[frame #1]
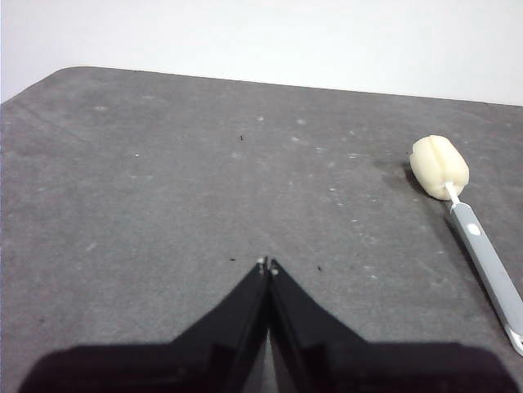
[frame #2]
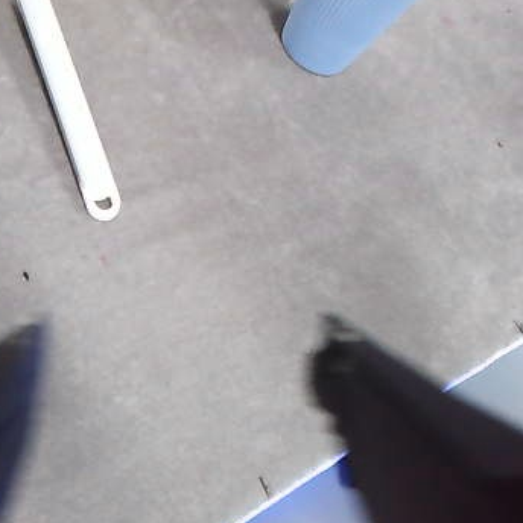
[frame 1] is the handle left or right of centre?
Right
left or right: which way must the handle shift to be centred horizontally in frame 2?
Right
